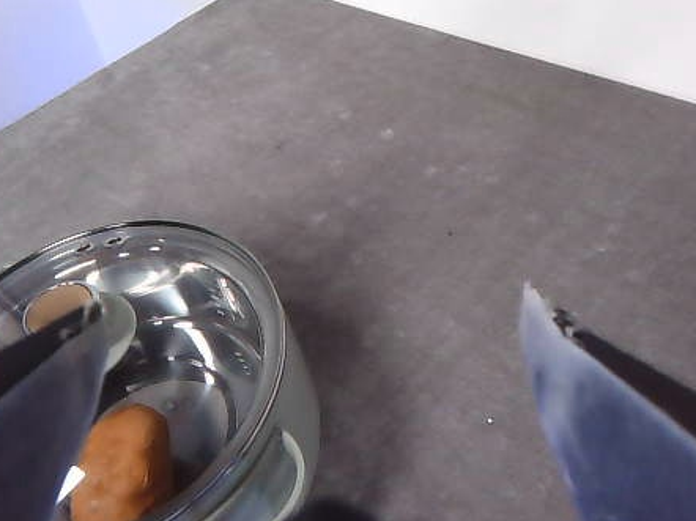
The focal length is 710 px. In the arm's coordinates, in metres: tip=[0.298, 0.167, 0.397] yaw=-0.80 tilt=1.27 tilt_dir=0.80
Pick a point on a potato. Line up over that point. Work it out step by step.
Potato: at (120, 466)
Where the gripper would land: below the image
Gap right in the image ≈ -0.142 m
Gap up in the image ≈ 0.137 m
Image right, in the arm's axes = (cos(yaw), sin(yaw)) = (cos(-0.80), sin(-0.80)) = (0.697, -0.717)
Image up, in the arm's axes = (-sin(yaw), cos(yaw)) = (0.717, 0.697)
Move = gap right × image right + gap up × image up = -0.142 × (0.697, -0.717) + 0.137 × (0.717, 0.697) = (-0.001, 0.197) m
New position = tip + move = (0.298, 0.167) + (-0.001, 0.197) = (0.297, 0.364) m
Distance to move = √((-0.001)² + 0.197²) = 0.197 m
Already lined up (within 0.02 m)? 0.197 ≥ 0.02, so no
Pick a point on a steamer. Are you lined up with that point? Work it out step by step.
Steamer: at (260, 439)
Where the gripper would land: below the image
Gap right in the image ≈ -0.054 m
Gap up in the image ≈ 0.131 m
Image right, in the arm's axes = (cos(yaw), sin(yaw)) = (cos(-0.80), sin(-0.80)) = (0.697, -0.717)
Image up, in the arm's axes = (-sin(yaw), cos(yaw)) = (0.717, 0.697)
Move = gap right × image right + gap up × image up = -0.054 × (0.697, -0.717) + 0.131 × (0.717, 0.697) = (0.056, 0.130) m
New position = tip + move = (0.298, 0.167) + (0.056, 0.130) = (0.354, 0.297) m
Distance to move = √(0.056² + 0.130²) = 0.142 m
Lined up (within 0.02 m)? 0.142 ≥ 0.02, so no
